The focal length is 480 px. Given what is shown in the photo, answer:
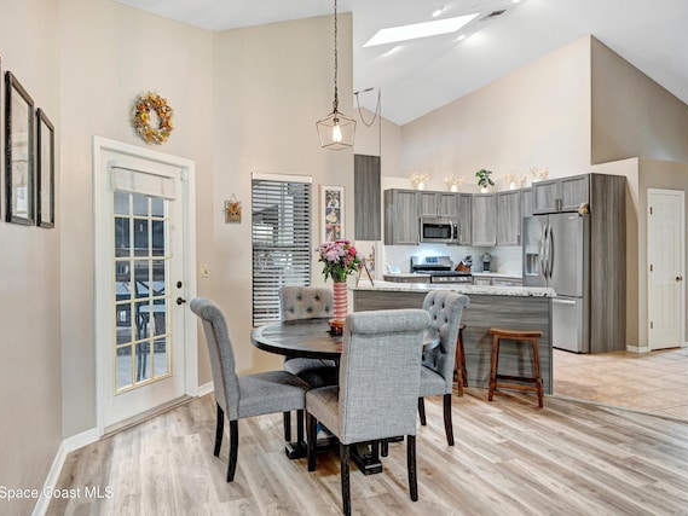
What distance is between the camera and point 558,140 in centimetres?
697

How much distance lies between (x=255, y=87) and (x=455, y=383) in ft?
11.1

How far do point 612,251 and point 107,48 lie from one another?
234 inches

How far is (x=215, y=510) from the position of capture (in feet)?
7.71

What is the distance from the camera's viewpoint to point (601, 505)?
2.41 metres

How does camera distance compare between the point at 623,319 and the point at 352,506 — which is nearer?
the point at 352,506

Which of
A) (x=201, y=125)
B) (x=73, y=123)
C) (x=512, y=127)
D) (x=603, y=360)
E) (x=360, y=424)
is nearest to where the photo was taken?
(x=360, y=424)

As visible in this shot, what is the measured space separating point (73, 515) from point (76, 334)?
1165mm

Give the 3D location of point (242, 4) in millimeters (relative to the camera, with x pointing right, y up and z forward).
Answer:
(-854, 2134, 4010)

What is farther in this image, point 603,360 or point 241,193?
point 603,360

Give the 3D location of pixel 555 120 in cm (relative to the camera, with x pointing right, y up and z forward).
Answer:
(308, 201, 702)

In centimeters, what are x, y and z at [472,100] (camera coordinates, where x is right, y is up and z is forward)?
(228, 280, 857)

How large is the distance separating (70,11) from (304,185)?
8.00ft

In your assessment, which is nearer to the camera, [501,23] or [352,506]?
[352,506]

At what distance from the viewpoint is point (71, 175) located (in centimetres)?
305

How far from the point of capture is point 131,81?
11.4 feet

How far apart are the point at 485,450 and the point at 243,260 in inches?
105

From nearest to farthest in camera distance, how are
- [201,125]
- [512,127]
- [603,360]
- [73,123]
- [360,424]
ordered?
[360,424]
[73,123]
[201,125]
[603,360]
[512,127]

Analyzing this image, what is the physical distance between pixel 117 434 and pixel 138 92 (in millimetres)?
2479

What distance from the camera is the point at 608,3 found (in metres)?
5.86

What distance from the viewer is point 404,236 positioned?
7548mm

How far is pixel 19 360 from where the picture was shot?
206cm

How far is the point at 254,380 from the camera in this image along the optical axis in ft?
9.59
